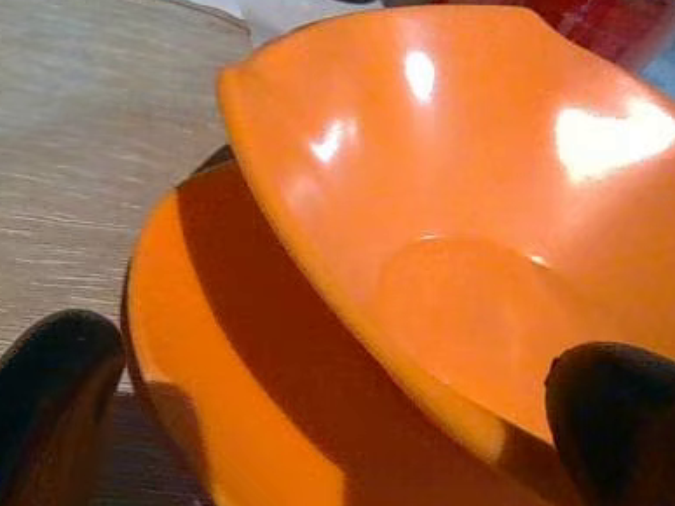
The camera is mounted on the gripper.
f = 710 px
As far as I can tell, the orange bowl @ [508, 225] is 22.7 cm from the camera.
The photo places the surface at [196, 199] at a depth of 18.3 cm.
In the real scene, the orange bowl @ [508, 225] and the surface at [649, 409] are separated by 14.9 cm, point to point.
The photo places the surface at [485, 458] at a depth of 10.6 cm.
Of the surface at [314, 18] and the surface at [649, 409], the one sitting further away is the surface at [314, 18].
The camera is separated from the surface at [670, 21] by 31.9 cm.
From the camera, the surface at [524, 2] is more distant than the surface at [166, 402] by 17.5 cm.
